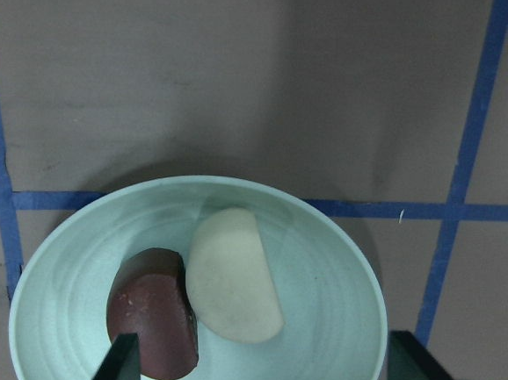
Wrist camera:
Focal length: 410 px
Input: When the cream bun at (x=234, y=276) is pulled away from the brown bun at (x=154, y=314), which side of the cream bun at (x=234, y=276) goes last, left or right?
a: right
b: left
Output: b
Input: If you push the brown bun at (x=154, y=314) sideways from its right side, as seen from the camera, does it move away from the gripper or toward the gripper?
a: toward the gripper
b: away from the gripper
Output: b
